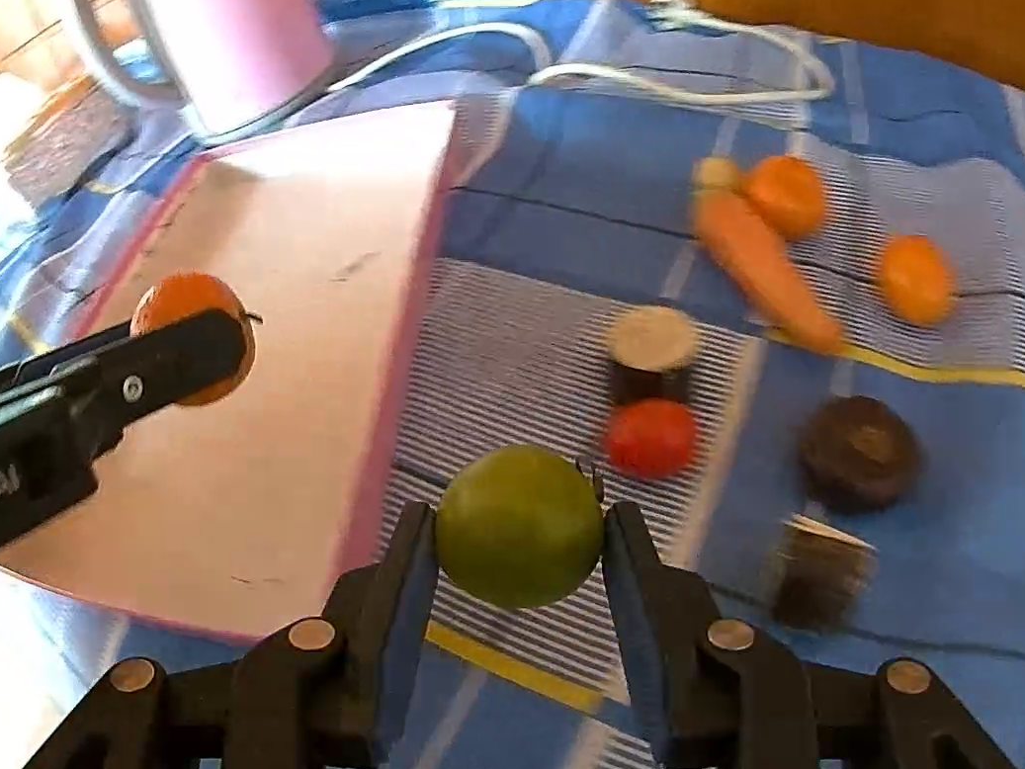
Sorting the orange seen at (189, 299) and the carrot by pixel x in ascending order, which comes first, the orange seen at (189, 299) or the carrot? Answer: the orange
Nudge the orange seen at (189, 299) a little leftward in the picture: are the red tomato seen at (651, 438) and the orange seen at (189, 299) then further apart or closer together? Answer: further apart
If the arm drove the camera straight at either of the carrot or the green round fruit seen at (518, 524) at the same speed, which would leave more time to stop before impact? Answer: the carrot
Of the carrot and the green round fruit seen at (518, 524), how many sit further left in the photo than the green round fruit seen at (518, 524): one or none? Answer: none
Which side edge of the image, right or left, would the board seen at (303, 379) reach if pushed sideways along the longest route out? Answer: right
